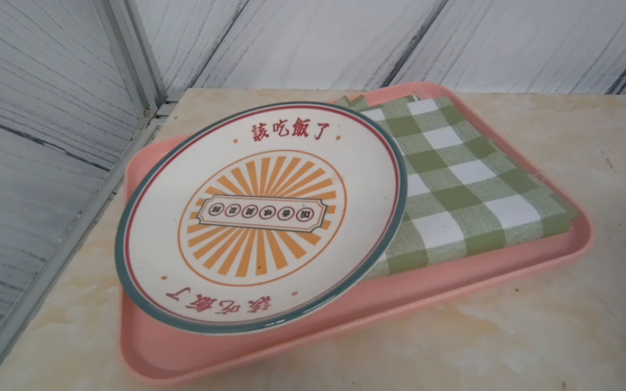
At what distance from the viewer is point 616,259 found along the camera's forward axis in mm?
238

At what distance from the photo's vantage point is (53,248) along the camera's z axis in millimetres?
299

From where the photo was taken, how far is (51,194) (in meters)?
0.305

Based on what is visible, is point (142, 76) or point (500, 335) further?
point (142, 76)

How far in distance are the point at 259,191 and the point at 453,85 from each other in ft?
0.831

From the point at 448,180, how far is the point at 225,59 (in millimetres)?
280

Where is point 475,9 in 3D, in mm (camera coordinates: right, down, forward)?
(145, -155, 357)

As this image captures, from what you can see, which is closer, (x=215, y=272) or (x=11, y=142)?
(x=215, y=272)

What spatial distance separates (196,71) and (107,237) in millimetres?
234

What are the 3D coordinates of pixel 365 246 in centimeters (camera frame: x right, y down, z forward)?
(2.8, 2.8, 19.9)

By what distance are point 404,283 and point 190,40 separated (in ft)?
1.113

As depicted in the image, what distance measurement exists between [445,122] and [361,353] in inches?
8.17

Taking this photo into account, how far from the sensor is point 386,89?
36.6 cm

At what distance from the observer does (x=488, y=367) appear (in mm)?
189

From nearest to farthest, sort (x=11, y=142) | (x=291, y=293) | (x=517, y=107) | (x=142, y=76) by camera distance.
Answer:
(x=291, y=293)
(x=11, y=142)
(x=517, y=107)
(x=142, y=76)

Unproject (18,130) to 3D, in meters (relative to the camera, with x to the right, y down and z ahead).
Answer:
(-0.243, -0.049, 0.280)

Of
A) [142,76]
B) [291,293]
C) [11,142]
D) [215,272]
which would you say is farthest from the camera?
[142,76]

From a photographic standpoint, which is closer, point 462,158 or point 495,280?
point 495,280

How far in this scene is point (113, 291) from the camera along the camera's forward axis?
0.223 meters

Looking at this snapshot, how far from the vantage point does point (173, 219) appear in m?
0.245

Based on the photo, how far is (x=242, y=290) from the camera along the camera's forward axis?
0.657 feet

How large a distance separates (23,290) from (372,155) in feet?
0.968

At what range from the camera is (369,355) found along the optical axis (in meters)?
0.192
